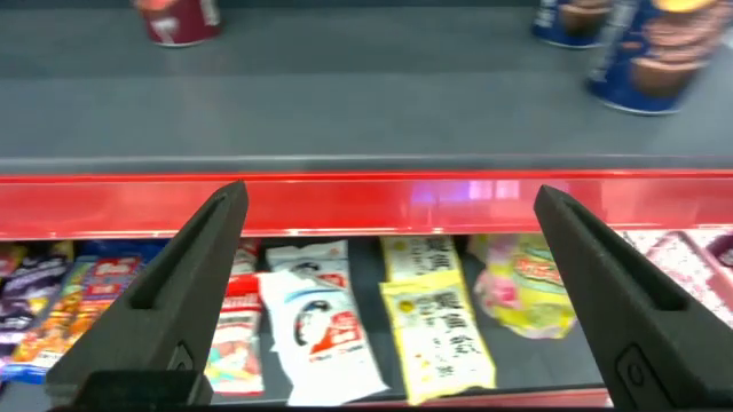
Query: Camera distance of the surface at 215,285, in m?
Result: 0.100 m
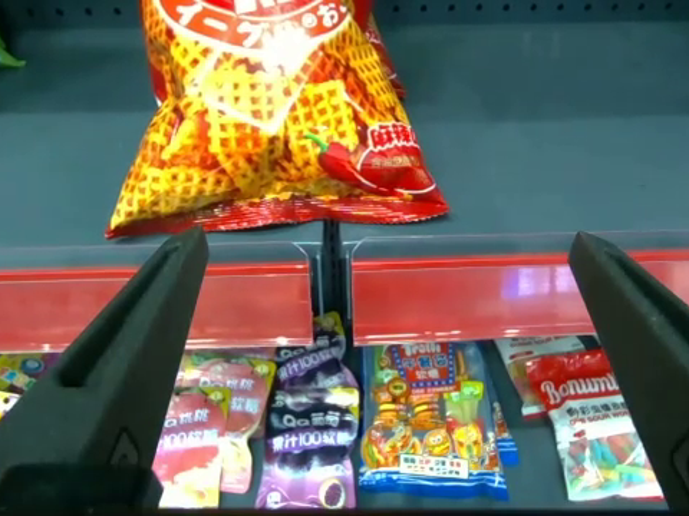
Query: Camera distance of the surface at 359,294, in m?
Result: 0.199 m
